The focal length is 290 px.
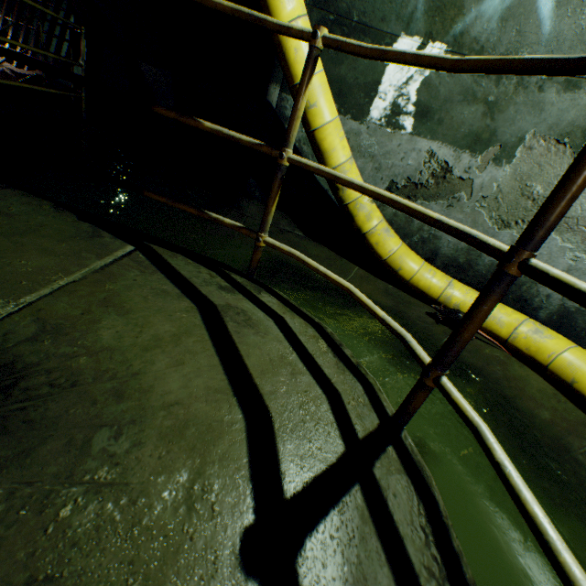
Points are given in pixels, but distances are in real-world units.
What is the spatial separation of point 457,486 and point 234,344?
83.9 inches

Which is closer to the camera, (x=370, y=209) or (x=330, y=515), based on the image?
(x=330, y=515)

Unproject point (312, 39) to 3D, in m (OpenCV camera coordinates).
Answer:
(0.09, -1.11, 1.29)

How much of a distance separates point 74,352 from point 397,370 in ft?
9.91

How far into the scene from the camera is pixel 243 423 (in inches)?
36.8

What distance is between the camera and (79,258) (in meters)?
1.42

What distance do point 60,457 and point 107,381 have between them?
241 millimetres

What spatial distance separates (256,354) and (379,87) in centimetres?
421

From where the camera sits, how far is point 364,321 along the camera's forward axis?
3.68 metres

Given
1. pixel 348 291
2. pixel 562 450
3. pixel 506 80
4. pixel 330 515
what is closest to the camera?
pixel 330 515

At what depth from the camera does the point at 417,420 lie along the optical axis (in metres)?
2.65

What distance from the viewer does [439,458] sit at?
2359mm

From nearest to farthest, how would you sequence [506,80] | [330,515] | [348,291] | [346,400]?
[330,515] < [346,400] < [348,291] < [506,80]

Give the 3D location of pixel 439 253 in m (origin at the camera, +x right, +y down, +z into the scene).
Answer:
(2.14, -0.58, 4.26)

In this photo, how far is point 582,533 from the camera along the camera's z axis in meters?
2.02

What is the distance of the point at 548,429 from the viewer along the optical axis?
279cm

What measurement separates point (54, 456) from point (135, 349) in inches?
15.8

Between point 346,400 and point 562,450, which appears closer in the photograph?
point 346,400

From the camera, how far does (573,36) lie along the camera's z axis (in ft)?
9.64

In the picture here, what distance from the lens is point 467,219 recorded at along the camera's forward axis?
3.98 m

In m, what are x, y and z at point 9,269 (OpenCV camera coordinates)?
(-1.16, -0.10, 1.20)

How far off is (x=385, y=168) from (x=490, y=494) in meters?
3.92

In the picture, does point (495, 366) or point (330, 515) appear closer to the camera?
point (330, 515)
